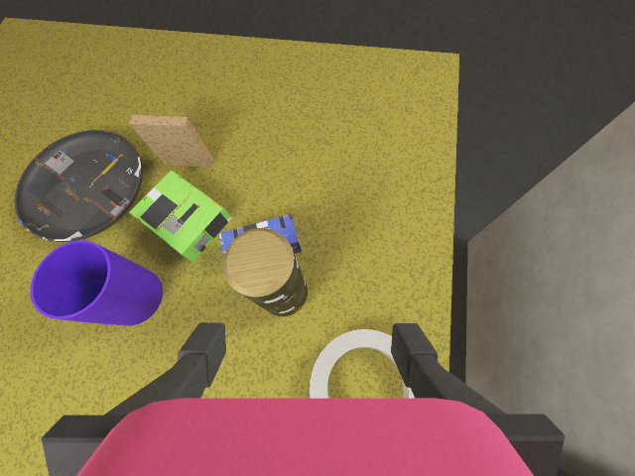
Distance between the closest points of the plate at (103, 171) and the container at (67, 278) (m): 0.056
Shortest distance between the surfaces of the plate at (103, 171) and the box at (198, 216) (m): 0.018
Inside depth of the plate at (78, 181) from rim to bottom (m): 0.016
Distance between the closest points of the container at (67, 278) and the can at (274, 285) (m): 0.111
